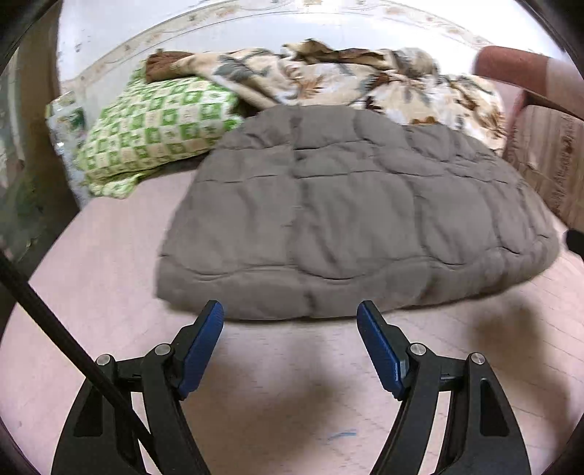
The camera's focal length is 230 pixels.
Q1. The leaf-print blanket near (x=365, y=80) and the spot at pixel (x=210, y=257): which one is nearer to the camera?
A1. spot at pixel (x=210, y=257)

Q2. Which is farther out, the green checked pillow near (x=157, y=124) or the spot at pixel (x=268, y=144)?
A2. green checked pillow near (x=157, y=124)

Q3. Which object lies further away from the lens, the spot at pixel (x=142, y=102) or the spot at pixel (x=281, y=64)?
A3. spot at pixel (x=281, y=64)

